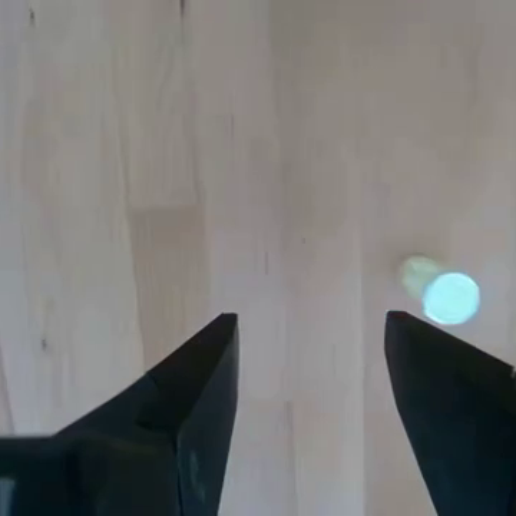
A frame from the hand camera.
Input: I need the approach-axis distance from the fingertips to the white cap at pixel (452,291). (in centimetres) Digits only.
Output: 10.7
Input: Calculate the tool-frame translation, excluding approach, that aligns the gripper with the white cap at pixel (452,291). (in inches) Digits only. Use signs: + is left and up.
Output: -3.0, -1.5
